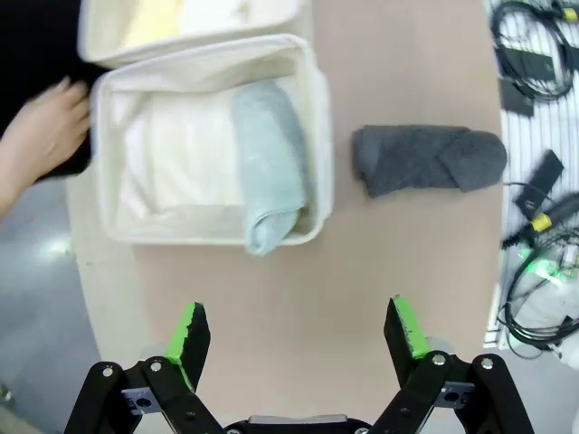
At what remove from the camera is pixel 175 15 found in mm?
423

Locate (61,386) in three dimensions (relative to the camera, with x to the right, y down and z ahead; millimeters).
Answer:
(-1785, 1305, 1892)

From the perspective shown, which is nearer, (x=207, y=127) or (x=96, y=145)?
(x=96, y=145)

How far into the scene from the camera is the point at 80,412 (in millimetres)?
68

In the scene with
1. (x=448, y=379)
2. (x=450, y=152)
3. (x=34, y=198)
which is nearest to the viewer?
(x=448, y=379)

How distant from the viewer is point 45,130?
1.005ft

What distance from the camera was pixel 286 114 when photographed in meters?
0.394

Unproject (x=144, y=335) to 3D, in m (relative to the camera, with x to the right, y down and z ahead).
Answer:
(-0.793, 0.636, 1.614)

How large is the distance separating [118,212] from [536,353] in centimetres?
91.1

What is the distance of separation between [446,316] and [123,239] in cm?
48.6

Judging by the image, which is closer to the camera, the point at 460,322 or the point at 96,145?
the point at 96,145

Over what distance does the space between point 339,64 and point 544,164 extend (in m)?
0.477

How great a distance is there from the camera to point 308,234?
0.329 meters

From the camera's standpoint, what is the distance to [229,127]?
0.450 m

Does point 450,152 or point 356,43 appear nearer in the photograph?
point 450,152

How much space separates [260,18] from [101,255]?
5.152 feet

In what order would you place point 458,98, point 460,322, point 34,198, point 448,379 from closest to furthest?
point 448,379 → point 458,98 → point 460,322 → point 34,198

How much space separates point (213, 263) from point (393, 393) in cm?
38.6

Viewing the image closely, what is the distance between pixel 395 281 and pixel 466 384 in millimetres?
397

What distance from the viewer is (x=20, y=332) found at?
186.6 centimetres

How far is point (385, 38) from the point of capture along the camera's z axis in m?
0.403

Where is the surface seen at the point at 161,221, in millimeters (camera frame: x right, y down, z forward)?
(-171, 2, 422)

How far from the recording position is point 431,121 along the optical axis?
1.373ft
